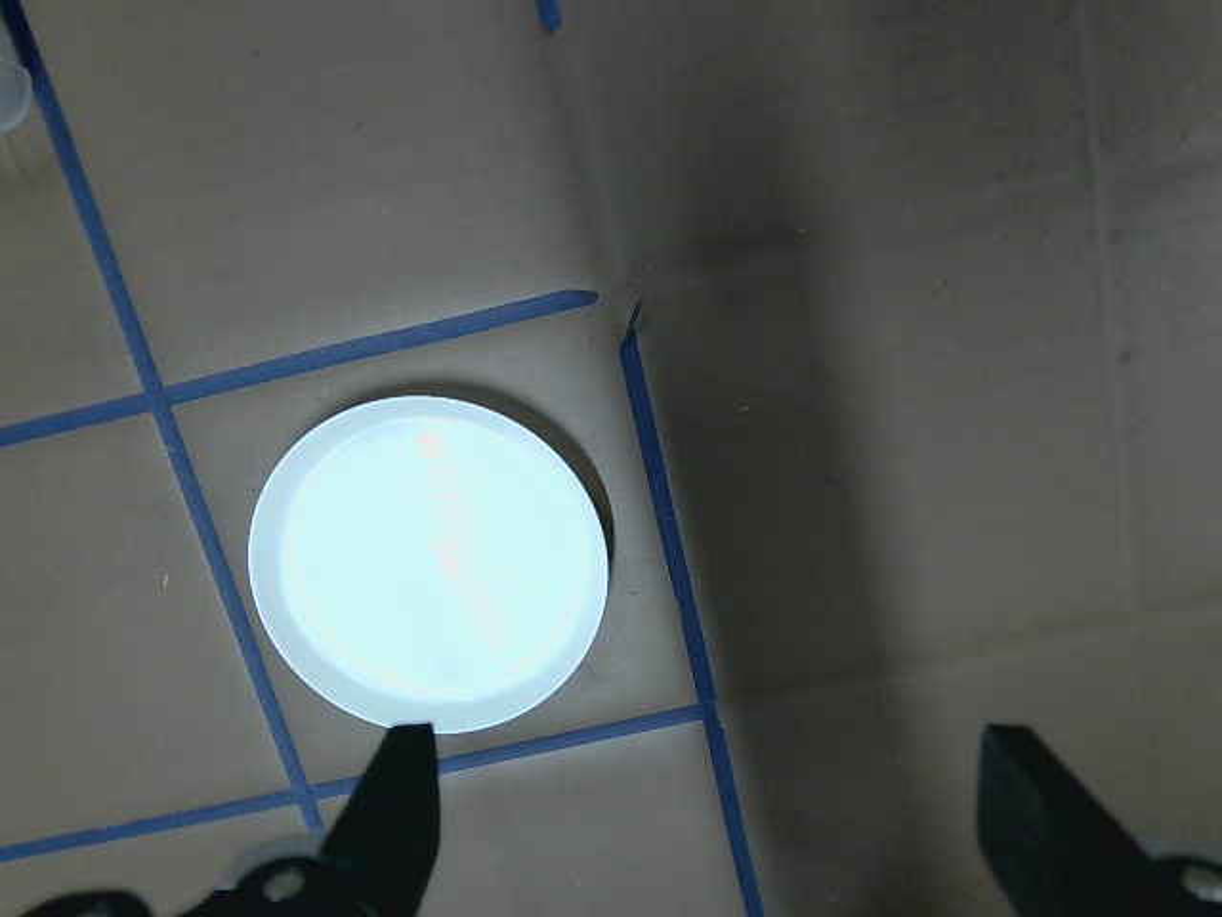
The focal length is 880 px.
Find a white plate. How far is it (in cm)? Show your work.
Location: (430, 545)
Edges: (249, 544), (606, 581)
Apparent size = √((606 − 249)² + (581 − 544)²) = 359 px
Actual size ≈ 18.5 cm
Distance = focal length × actual size ÷ apparent size = 880 × 18.5 ÷ 359 = 45.3 cm
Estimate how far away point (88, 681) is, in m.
0.488
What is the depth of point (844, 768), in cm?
49.9
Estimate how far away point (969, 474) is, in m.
0.455
